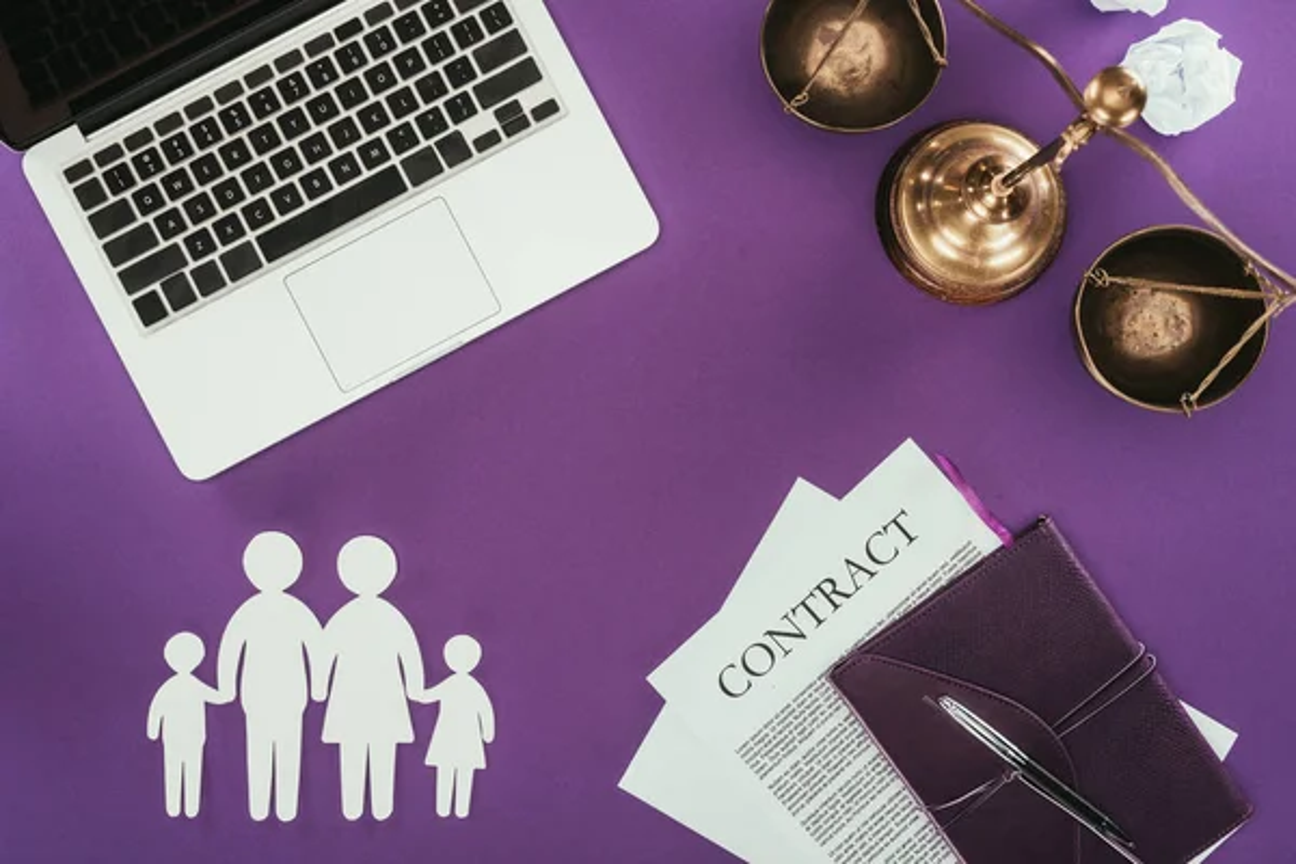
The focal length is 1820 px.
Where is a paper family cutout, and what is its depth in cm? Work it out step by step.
Pixel: (327, 675)
Opposite edges: (167, 683), (491, 705)
Apparent span = √((491 - 167)² + (705 - 683)²) = 325 px
Actual span ≈ 22.2 cm
Distance from the camera = focal length × actual span / apparent span = 1820 × 22.2 / 325 = 124.3 cm
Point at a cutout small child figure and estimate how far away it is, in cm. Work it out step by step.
Pixel: (182, 722)
Opposite edges: (178, 815), (184, 633)
Apparent span = √((184 - 178)² + (815 - 633)²) = 182 px
Actual span ≈ 12.4 cm
Distance from the camera = focal length × actual span / apparent span = 1820 × 12.4 / 182 = 124.0 cm
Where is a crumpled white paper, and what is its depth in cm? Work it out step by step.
Pixel: (1184, 76)
Opposite edges: (1182, 20), (1186, 130)
Apparent span = √((1186 - 1182)² + (130 - 20)²) = 110 px
Actual span ≈ 7.2 cm
Distance from the camera = focal length × actual span / apparent span = 1820 × 7.2 / 110 = 119.1 cm
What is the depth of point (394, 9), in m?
1.19
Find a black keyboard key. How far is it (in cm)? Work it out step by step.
Pixel: (331, 214)
Opposite edges: (262, 251), (400, 178)
Apparent span = √((400 - 262)² + (251 - 178)²) = 156 px
Actual span ≈ 10.3 cm
Distance from the camera = focal length × actual span / apparent span = 1820 × 10.3 / 156 = 120.2 cm
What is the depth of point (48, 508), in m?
1.25
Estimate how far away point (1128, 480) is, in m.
1.24
